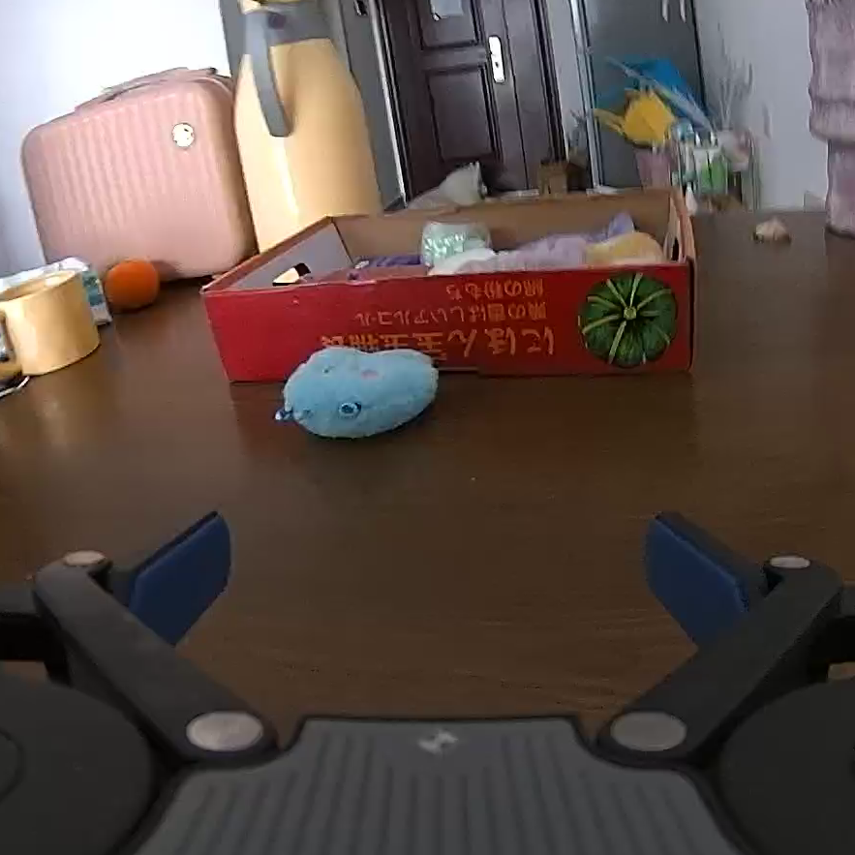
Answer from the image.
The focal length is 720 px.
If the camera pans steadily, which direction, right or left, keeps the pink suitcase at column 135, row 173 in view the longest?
Left.

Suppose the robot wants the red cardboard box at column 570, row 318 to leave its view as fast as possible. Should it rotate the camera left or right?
Left.

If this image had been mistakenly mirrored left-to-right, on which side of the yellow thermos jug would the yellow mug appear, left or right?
Right.

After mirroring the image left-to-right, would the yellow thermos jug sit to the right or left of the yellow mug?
Left.

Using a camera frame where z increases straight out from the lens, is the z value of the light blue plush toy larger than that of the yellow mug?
No.

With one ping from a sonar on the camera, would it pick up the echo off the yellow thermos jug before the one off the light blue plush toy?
No.

